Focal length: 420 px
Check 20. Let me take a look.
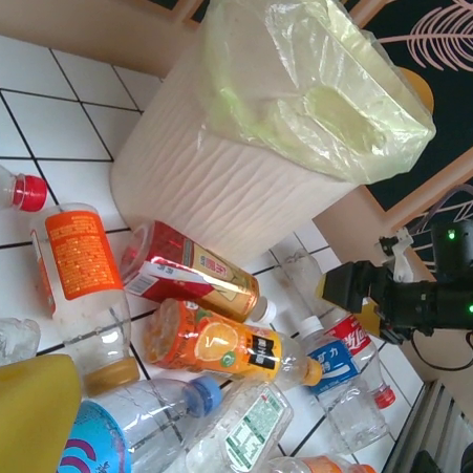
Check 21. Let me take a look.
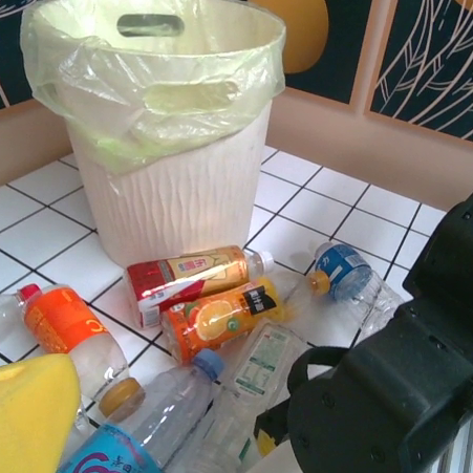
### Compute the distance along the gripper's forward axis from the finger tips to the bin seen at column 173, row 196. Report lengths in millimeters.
354 mm.

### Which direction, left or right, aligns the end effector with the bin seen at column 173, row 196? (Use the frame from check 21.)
Left.

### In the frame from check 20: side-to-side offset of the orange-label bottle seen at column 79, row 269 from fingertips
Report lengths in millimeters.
Left: 158 mm.

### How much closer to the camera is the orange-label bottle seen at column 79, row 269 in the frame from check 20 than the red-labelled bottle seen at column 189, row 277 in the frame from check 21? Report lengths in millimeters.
148 mm.

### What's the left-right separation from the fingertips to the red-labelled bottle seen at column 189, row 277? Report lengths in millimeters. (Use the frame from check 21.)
Left: 102 mm.

